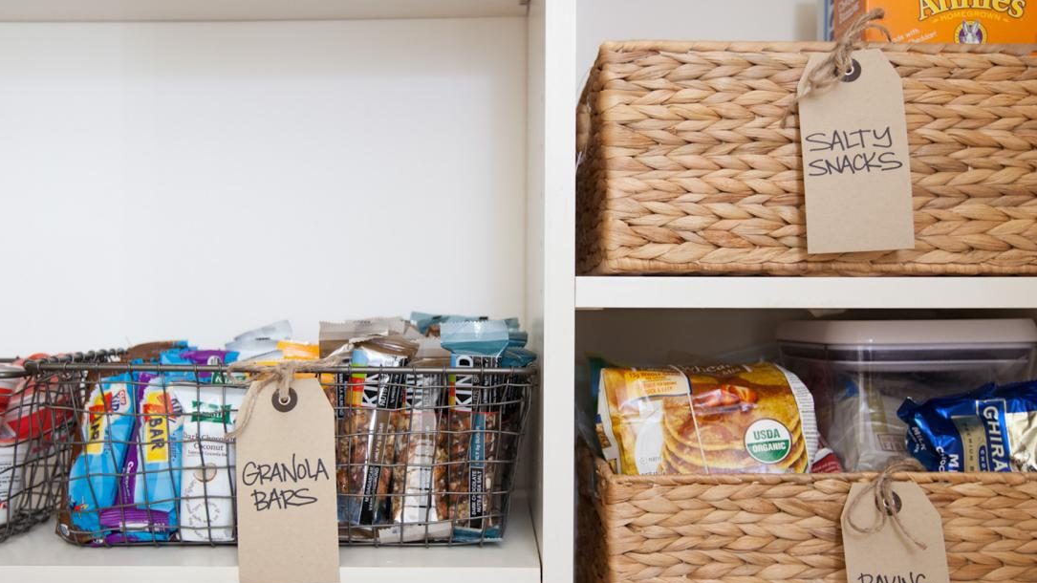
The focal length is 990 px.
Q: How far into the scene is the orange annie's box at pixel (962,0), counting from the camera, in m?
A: about 0.619 meters
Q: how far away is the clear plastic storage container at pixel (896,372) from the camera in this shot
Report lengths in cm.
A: about 62.6 centimeters
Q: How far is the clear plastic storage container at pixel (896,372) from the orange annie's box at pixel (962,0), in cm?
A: about 23.6 centimeters
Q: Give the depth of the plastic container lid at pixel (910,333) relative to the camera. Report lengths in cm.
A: about 62.1 centimeters
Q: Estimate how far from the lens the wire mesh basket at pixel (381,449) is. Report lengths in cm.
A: about 61.3 centimeters
